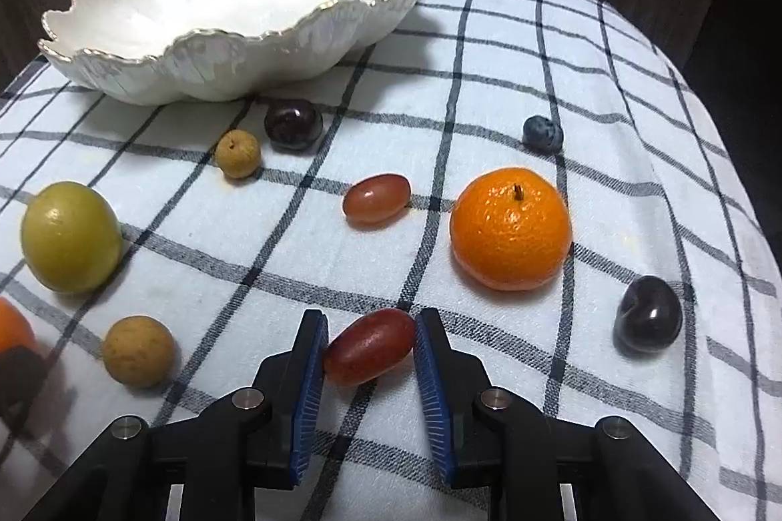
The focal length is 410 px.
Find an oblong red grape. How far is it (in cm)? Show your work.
Position in the image: (369, 346)
Edges: (355, 320), (382, 374)
Apparent size = sqrt((382 - 355)^2 + (374 - 320)^2) = 60 px
Actual size: about 1.8 cm
Depth = focal length * actual size / apparent size = 410 * 1.8 / 60 = 12.3 cm
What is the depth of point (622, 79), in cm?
24.1
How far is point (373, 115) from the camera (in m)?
0.22
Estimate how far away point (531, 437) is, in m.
0.06
